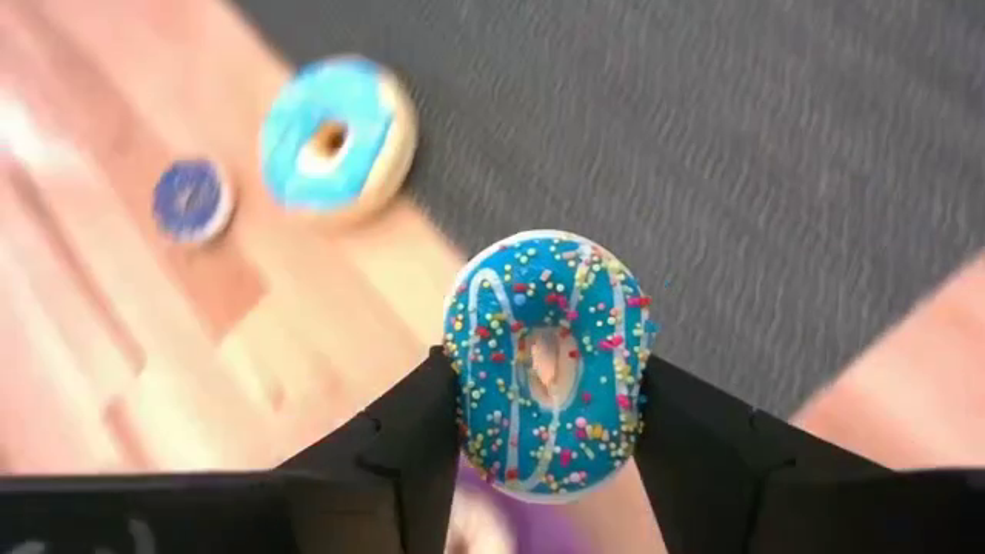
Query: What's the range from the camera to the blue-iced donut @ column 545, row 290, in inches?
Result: 3.6 inches.
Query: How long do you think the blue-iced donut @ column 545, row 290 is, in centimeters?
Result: 5.0 centimeters.
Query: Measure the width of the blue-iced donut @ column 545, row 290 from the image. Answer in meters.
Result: 0.035 meters.
